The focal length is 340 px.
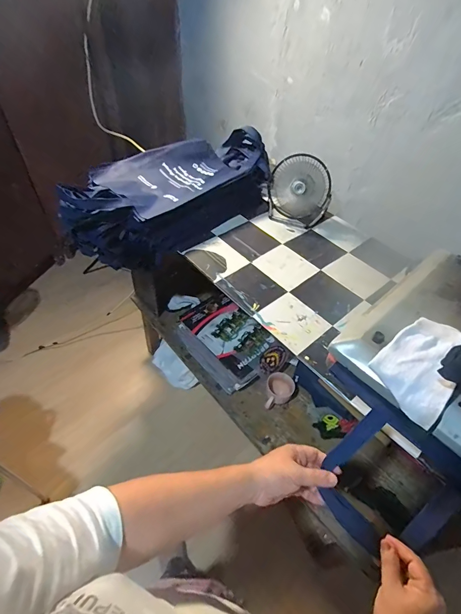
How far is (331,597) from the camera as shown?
1080 mm

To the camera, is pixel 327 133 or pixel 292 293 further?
pixel 327 133

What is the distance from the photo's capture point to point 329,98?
1.042m

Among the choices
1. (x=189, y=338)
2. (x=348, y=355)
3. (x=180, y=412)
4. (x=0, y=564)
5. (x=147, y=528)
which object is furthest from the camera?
(x=180, y=412)

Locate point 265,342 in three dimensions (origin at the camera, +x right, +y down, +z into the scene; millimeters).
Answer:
(122, 124, 1192)

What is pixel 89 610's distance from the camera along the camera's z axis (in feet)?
0.797

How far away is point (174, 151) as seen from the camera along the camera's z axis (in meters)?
1.133

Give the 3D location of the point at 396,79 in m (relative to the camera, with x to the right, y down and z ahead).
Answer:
(0.439, -0.600, 0.891)

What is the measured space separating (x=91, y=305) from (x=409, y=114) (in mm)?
1590

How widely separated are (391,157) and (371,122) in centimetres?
11.8

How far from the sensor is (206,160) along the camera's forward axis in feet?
3.722

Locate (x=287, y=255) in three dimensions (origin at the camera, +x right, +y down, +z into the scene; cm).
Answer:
(15.9, -14.5, 94.4)

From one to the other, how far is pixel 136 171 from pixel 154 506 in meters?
0.972

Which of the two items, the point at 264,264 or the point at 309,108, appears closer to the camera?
the point at 264,264

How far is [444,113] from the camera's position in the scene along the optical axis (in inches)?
33.34

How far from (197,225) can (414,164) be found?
641 mm

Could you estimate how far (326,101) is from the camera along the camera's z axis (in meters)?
1.053

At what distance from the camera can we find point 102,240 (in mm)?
934

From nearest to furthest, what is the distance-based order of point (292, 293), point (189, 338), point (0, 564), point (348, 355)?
point (0, 564) → point (348, 355) → point (292, 293) → point (189, 338)

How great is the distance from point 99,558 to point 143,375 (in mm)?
1330

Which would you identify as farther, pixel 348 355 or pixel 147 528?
pixel 348 355

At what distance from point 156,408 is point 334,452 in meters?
1.176

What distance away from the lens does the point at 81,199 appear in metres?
0.810
